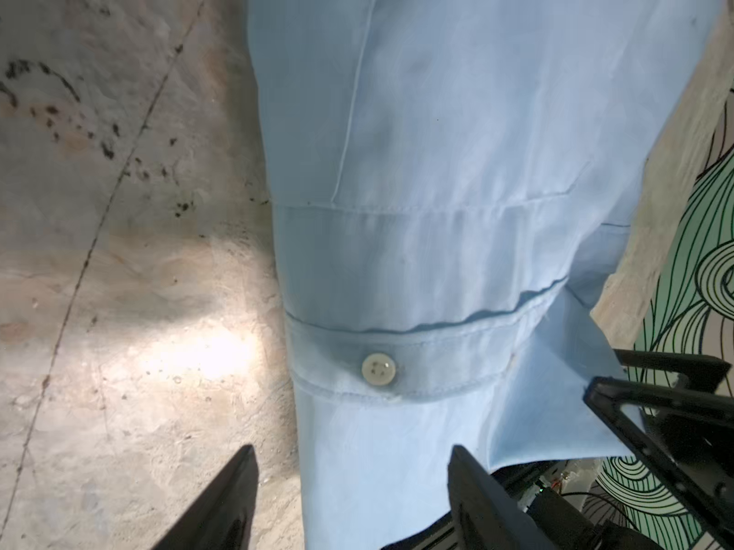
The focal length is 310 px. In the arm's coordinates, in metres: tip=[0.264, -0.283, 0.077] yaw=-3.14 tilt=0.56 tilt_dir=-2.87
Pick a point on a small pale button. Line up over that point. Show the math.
Small pale button: pixel (378, 368)
Spot straight below the gripper: (303, 390)
Gap right in the image: about 0.021 m
Gap up in the image: about 0.013 m
Image right, in the arm's axes = (cos(yaw), sin(yaw)) = (cos(-3.14), sin(-3.14)) = (-1.000, -0.002)
Image up, in the arm's axes = (-sin(yaw), cos(yaw)) = (0.002, -1.000)
Move = gap right * image right + gap up * image up = 0.021 * (-1.000, -0.002) + 0.013 * (0.002, -1.000) = (-0.021, -0.013) m
Target = tip + move = (0.264, -0.283) + (-0.021, -0.013) = (0.243, -0.296) m
Length of the move = sqrt((-0.021)^2 + (-0.013)^2) = 0.025 m
Lined up before moving (within 0.02 m)? 0.025 >= 0.02, so no
